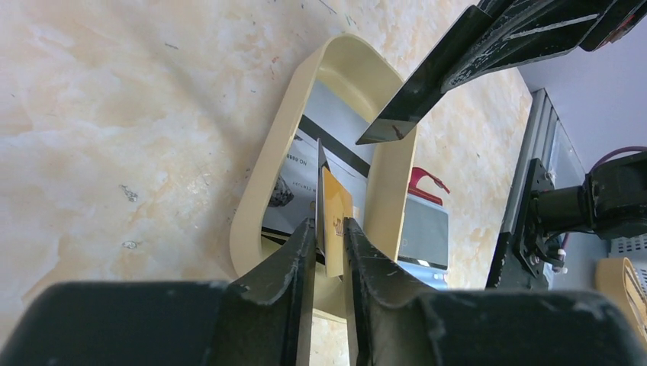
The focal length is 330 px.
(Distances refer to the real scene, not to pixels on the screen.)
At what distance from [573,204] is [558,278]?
0.452 ft

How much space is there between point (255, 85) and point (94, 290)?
209 millimetres

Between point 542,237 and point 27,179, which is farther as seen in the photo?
point 542,237

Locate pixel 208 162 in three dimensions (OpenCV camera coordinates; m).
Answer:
(-0.071, -0.012, 0.193)

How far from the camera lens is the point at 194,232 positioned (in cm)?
18.1

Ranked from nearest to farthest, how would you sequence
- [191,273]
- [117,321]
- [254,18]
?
[117,321] → [191,273] → [254,18]

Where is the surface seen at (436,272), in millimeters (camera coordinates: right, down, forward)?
(96, 80, 293)

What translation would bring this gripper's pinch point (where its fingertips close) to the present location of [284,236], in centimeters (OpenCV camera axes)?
(-2.6, 1.3, 5.0)

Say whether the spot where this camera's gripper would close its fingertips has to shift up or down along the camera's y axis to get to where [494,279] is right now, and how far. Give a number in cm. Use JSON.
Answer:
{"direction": "down", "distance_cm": 9.5}

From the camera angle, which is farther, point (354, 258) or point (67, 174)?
point (67, 174)

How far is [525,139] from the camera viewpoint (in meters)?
0.56

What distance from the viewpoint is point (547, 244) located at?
1.513 feet

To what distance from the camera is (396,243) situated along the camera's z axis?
0.22m

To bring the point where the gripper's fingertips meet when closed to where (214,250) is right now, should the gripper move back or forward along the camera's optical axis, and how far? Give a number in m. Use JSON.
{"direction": "forward", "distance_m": 0.036}

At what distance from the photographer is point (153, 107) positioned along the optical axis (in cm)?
18.0

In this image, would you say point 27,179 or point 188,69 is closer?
point 27,179

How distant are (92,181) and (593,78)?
2.558ft

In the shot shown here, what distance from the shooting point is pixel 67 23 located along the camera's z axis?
0.16 meters

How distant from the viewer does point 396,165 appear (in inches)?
10.11

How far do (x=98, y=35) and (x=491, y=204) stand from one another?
421mm

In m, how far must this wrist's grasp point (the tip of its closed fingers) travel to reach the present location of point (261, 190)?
0.05

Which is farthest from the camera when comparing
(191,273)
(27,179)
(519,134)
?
(519,134)

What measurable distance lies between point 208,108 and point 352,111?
0.387ft

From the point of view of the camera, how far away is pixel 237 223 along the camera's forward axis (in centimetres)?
17.9

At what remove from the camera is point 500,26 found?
15.0cm

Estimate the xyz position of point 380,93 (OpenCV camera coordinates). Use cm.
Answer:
(4.3, -7.5, 27.6)

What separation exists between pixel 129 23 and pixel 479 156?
0.39 m
